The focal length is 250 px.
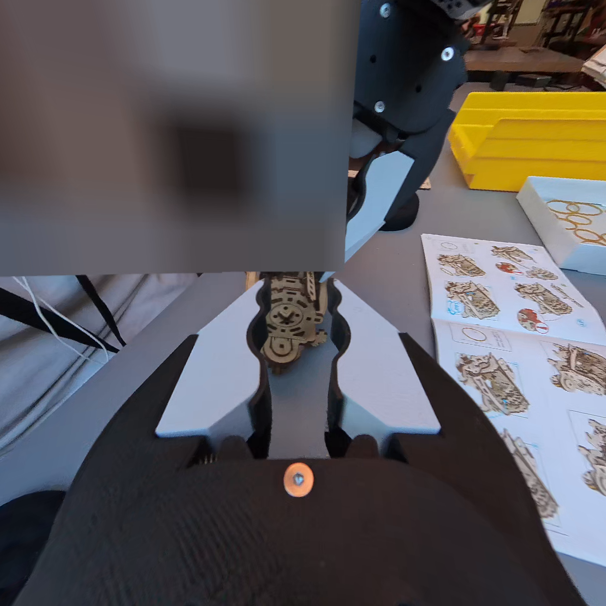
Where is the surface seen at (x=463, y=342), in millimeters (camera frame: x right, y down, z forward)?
(137, 34, 217)

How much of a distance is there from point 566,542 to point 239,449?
19.9 cm

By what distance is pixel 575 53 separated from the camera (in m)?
3.45

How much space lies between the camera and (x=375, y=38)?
13.9 cm

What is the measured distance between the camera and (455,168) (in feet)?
1.64

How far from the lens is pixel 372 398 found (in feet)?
0.23

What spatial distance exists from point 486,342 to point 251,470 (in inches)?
9.22

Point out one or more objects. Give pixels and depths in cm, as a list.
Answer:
- instruction booklet [511,344]: 21.4 cm

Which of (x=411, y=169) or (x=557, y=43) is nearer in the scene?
(x=411, y=169)

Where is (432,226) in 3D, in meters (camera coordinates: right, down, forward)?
(0.183, -0.109, 0.360)

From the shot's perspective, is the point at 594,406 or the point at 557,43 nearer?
the point at 594,406

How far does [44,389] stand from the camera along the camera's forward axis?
0.705 feet

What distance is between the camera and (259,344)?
0.344 feet

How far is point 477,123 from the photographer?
51.2 centimetres

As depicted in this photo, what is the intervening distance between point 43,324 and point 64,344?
0.107ft

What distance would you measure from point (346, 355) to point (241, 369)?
34 mm

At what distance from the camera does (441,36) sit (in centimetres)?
13.9

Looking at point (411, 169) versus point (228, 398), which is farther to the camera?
point (411, 169)
